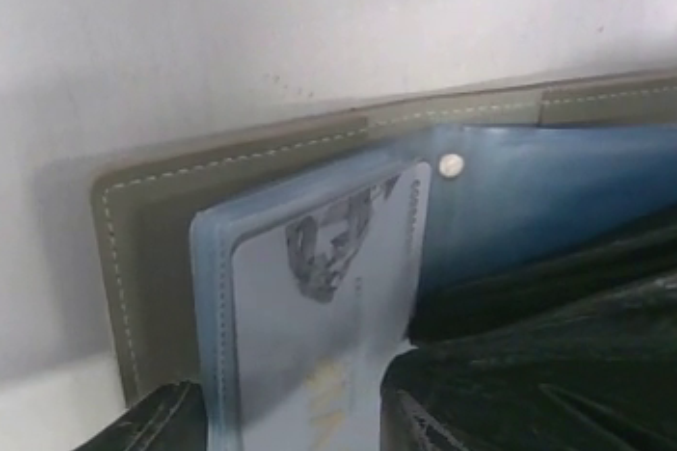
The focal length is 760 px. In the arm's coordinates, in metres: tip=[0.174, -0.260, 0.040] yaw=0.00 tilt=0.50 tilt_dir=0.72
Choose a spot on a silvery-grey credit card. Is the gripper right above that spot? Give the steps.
Silvery-grey credit card: at (305, 265)
Spot straight below the gripper: (279, 383)
Gap right in the image ≈ 0.006 m
Gap up in the image ≈ 0.024 m
Image right, in the arm's axes = (cos(yaw), sin(yaw)) = (cos(0.00), sin(0.00)) = (1.000, 0.000)
Image up, in the arm's axes = (-sin(yaw), cos(yaw)) = (0.000, 1.000)
Move = gap right · image right + gap up · image up = 0.006 · (1.000, 0.000) + 0.024 · (0.000, 1.000) = (0.006, 0.024) m
Target = tip + move = (0.174, -0.260) + (0.006, 0.024) = (0.180, -0.236) m
Length of the move = √(0.006² + 0.024²) = 0.025 m
Lined up (within 0.02 m)? 0.025 ≥ 0.02, so no
